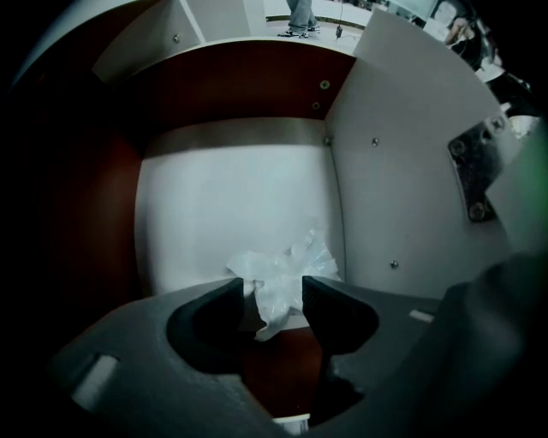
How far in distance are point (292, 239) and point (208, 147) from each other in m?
0.159

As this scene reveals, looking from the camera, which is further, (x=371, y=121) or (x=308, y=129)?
(x=308, y=129)

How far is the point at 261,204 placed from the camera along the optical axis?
0.146 metres

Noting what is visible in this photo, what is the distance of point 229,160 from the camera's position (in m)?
0.149

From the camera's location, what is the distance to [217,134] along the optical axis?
14.9 cm

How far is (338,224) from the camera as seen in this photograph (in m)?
0.151

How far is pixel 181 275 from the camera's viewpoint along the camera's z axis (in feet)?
0.448

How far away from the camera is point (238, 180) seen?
5.79 inches

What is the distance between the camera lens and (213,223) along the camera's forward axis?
14.3 cm

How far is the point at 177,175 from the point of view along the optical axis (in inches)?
5.71

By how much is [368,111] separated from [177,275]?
0.274 metres

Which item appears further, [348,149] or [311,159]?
[311,159]

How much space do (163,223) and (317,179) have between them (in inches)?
8.10

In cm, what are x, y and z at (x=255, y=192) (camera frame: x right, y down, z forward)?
(-2.2, -2.8, 14.6)

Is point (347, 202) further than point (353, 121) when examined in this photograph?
Yes

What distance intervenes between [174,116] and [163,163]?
0.221 feet

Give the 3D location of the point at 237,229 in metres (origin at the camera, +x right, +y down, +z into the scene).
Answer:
(-0.042, 0.015, 0.143)

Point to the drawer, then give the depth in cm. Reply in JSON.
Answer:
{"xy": [214, 206], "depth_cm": 14.5}
